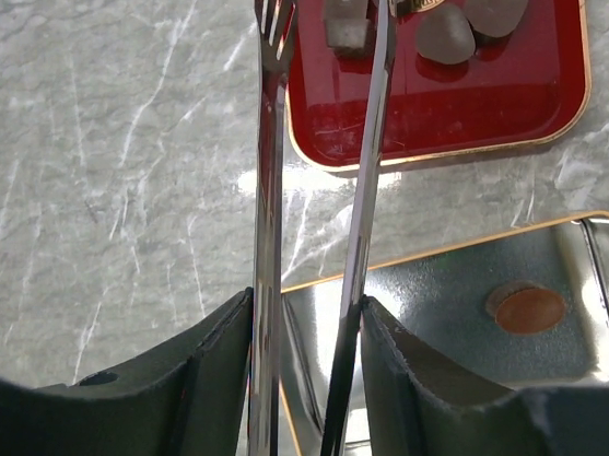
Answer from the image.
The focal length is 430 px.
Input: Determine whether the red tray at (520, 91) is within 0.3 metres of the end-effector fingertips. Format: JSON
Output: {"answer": true}
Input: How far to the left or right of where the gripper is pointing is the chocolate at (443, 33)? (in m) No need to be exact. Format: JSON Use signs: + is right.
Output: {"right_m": 0.07}
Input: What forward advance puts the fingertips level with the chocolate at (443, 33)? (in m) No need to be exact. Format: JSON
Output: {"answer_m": 0.16}
